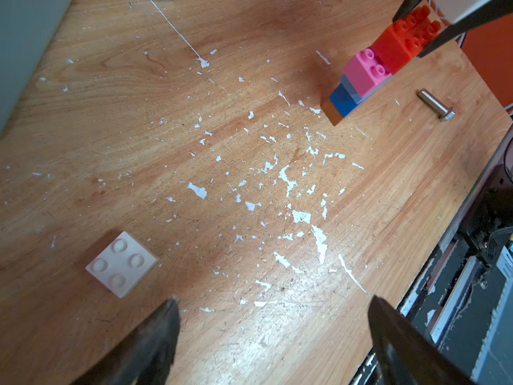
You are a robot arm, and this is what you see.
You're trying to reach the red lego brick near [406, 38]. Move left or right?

Right.

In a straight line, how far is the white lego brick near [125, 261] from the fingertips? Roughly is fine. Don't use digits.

Thirteen centimetres.

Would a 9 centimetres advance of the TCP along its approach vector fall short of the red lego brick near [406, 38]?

Yes.

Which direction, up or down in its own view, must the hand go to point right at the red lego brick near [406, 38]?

Up.

